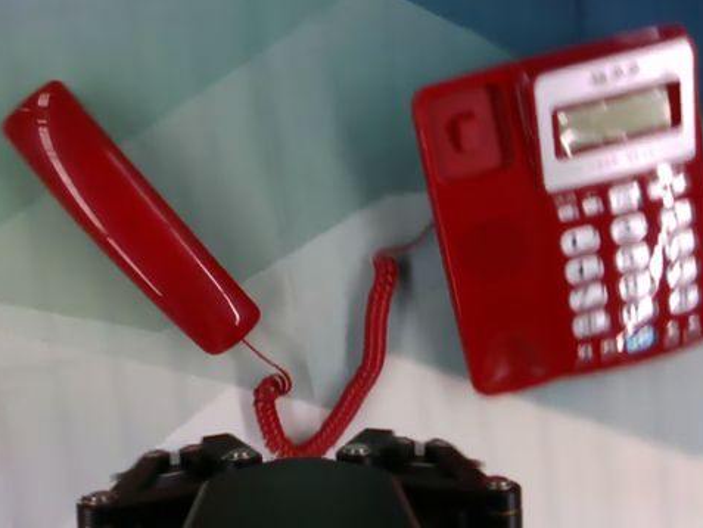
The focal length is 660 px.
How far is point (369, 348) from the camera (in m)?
0.434
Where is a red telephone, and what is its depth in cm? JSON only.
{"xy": [560, 134], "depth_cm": 38.0}
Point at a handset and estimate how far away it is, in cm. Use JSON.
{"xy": [93, 180], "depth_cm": 40.2}
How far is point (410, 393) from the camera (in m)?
0.450
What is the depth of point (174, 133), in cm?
43.0
